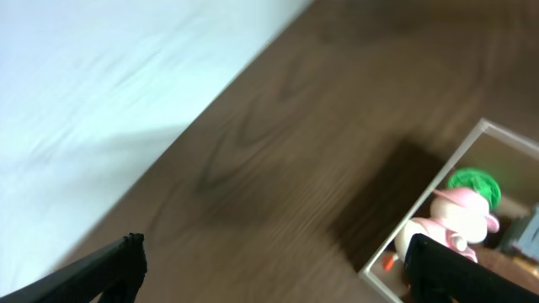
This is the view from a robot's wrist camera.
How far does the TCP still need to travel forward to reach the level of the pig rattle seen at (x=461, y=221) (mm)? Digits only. 128
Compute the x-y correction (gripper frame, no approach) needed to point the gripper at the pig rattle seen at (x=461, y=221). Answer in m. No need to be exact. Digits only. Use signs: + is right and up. (0.18, -0.10)
